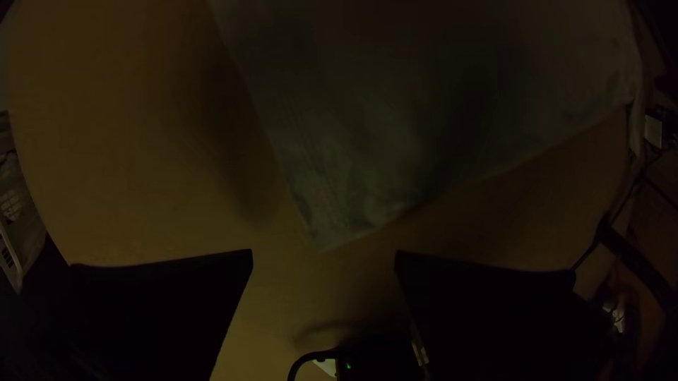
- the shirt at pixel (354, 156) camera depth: 4.5 in
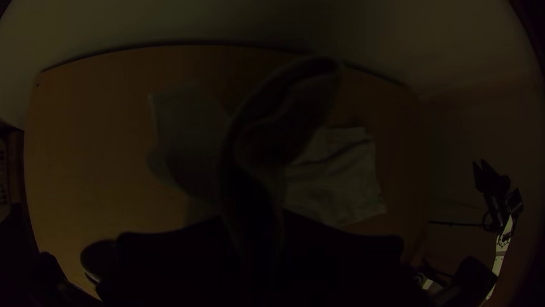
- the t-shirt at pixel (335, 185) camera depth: 14.7 in
